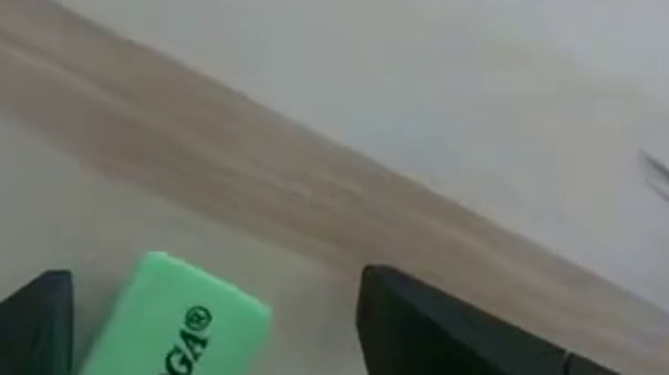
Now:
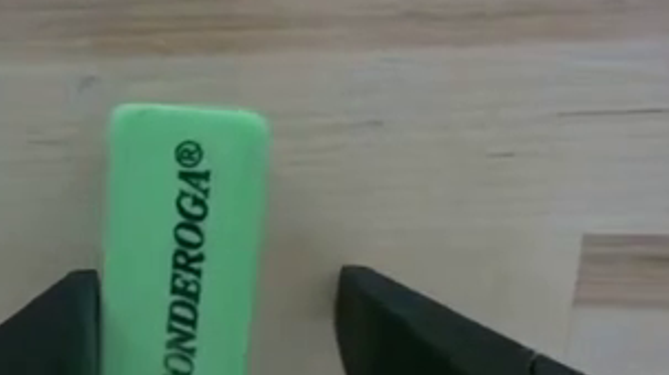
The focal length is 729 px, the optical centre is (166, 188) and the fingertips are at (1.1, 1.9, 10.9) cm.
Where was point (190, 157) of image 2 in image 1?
[198, 322]
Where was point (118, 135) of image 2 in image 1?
[143, 276]
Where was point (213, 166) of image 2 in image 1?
[212, 336]
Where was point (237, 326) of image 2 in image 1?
out of view
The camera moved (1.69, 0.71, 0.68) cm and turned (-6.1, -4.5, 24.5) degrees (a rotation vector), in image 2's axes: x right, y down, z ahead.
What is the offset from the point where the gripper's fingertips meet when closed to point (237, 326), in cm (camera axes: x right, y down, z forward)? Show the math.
Match in image 1: out of view, so can't triangulate
Depth by eye ≈ 9.8 cm
Right of the camera = (x - centre x) × depth / focal length = (237 - 166) × 9.8 / 729 = 1.0 cm
Down from the camera = (y - centre y) × depth / focal length = (326 - 188) × 9.8 / 729 = 1.9 cm
Offset = (right, down, depth) - fingertips = (1.0, 1.9, 9.8) - (1.1, 1.9, 10.9) = (-0.1, 0.0, -1.1) cm
Between the fingers? yes
